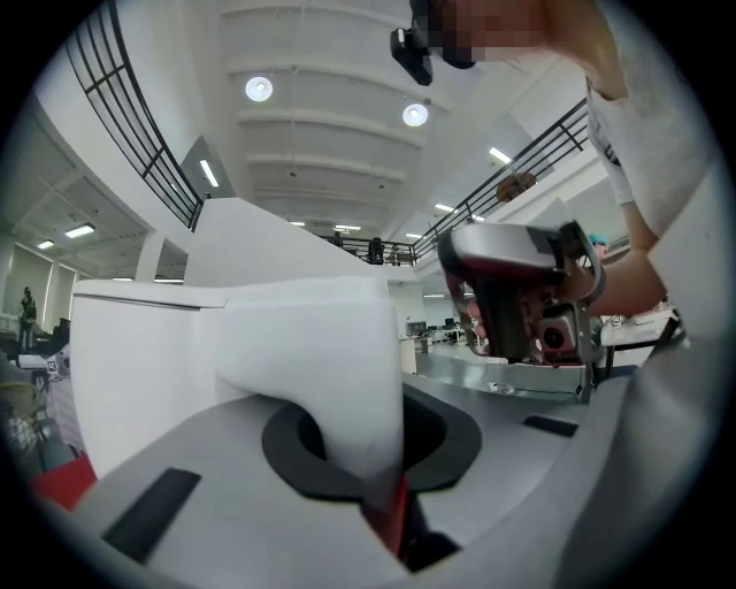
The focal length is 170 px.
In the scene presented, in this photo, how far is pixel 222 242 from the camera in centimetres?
255.5

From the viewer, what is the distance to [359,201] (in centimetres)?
570.0

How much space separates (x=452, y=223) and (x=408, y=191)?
76.39 inches

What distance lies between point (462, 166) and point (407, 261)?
11.092ft

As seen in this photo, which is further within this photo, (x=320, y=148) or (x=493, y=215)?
(x=320, y=148)

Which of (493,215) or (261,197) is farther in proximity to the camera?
(261,197)

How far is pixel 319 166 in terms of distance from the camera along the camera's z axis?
426.1 cm

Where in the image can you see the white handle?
(335, 379)

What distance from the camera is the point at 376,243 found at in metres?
5.29

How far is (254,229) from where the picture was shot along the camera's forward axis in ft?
9.05

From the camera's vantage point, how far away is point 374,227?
6957mm

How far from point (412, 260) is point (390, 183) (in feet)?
8.63

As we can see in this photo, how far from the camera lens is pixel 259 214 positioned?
2.85 meters

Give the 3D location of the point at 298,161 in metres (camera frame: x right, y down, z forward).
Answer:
(-1.929, -3.727, 4.036)

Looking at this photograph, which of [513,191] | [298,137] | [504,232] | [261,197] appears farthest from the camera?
[261,197]

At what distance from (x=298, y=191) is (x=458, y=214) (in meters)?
4.93

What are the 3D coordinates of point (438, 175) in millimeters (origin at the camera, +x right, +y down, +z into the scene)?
(2104, -3443, 4290)

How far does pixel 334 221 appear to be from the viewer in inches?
256.60
